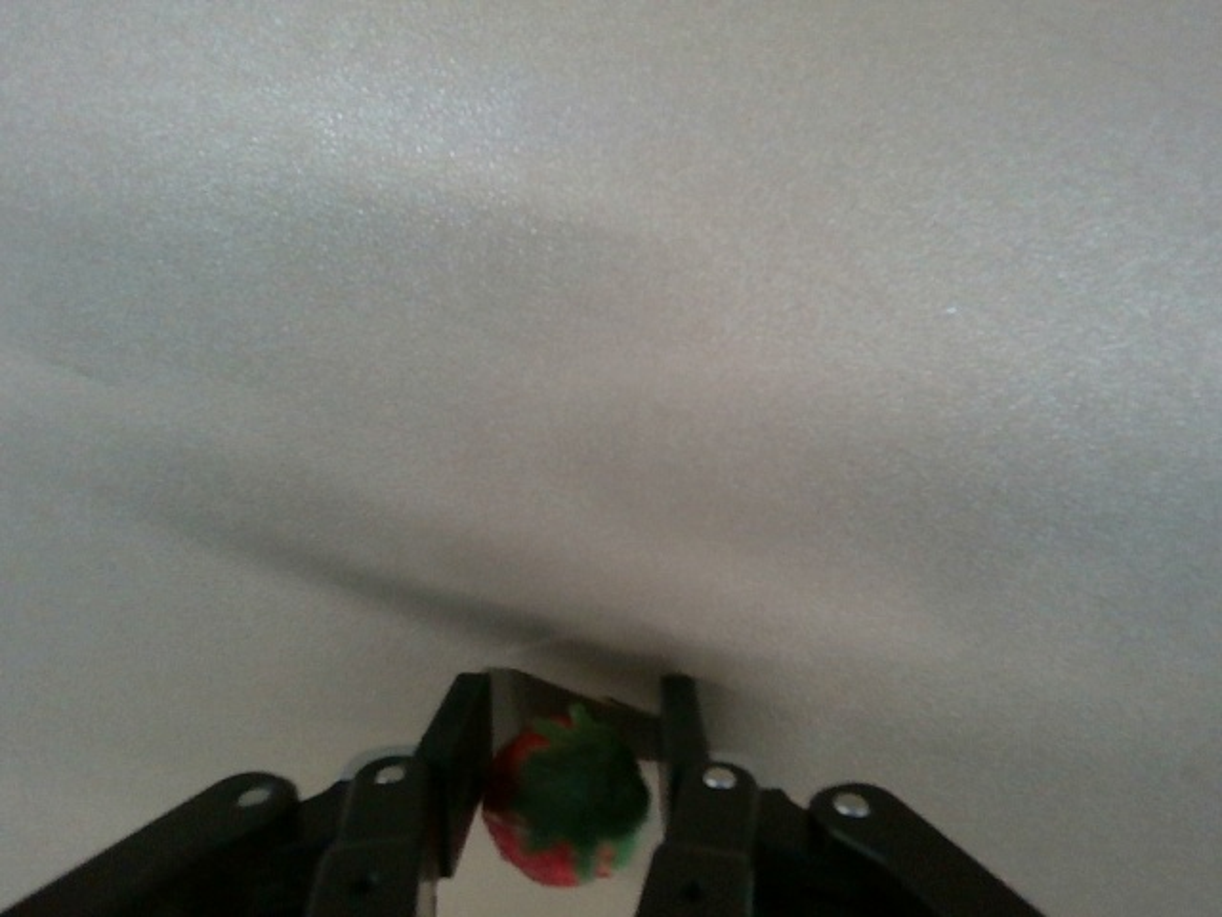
Question: I'm about to grab the small red strawberry near [566, 797]. How wide is it? Round it. Answer in a sentence.
Answer: In reality, the small red strawberry near [566, 797] is 0.03 metres wide.

